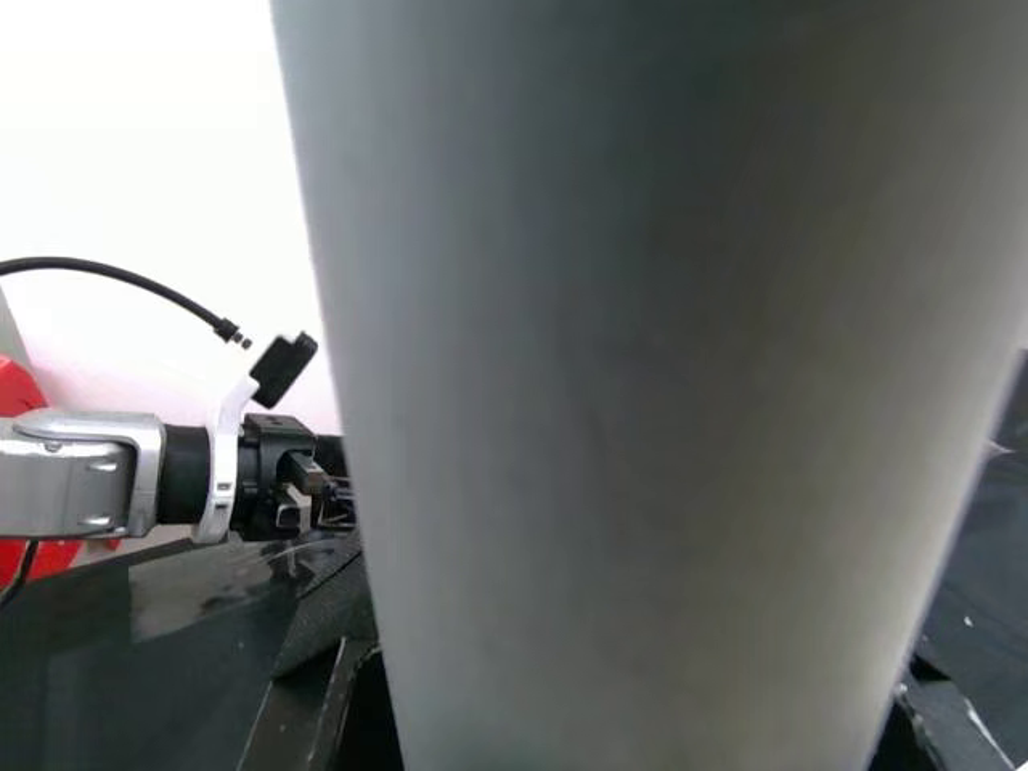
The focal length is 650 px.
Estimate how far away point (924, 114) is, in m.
0.040
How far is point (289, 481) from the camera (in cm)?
30.7
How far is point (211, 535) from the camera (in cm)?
29.1
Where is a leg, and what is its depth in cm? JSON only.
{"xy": [644, 387], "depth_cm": 4.5}
